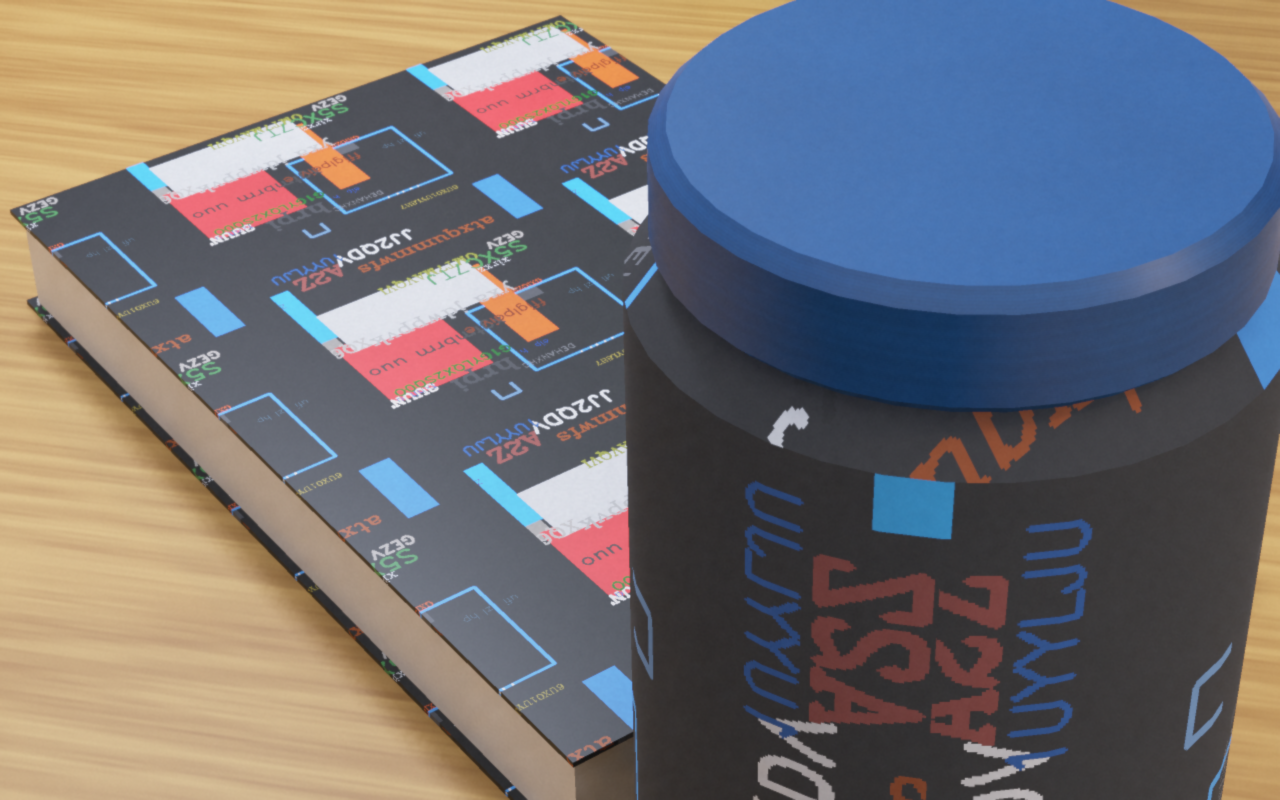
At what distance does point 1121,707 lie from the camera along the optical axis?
28.1 cm

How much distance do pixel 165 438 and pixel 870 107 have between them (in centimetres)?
19.6

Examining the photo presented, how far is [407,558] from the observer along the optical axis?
38.3 cm

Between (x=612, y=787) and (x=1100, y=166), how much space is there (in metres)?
0.13

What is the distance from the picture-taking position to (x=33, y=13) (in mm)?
564

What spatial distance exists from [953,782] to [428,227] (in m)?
0.20

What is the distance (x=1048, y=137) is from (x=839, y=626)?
55 mm

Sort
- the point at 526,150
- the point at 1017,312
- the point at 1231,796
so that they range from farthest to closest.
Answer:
1. the point at 526,150
2. the point at 1231,796
3. the point at 1017,312

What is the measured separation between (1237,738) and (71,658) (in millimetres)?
173

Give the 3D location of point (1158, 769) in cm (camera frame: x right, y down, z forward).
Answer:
(5.7, 4.1, 29.1)

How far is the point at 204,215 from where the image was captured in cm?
46.0

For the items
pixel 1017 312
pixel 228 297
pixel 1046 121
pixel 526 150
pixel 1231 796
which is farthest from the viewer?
pixel 526 150

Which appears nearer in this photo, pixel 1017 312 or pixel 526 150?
pixel 1017 312

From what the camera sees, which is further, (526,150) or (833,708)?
(526,150)

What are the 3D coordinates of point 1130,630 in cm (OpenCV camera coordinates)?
(5.1, 2.4, 27.4)

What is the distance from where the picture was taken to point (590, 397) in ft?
1.36

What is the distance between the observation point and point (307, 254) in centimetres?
44.9

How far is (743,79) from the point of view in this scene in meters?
0.28

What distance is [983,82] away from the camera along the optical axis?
28.1 centimetres

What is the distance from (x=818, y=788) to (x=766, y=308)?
59 mm

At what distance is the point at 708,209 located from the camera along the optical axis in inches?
10.34

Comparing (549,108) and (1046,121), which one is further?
(549,108)

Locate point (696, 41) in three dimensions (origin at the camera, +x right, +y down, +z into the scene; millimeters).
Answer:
(12, -75, 549)
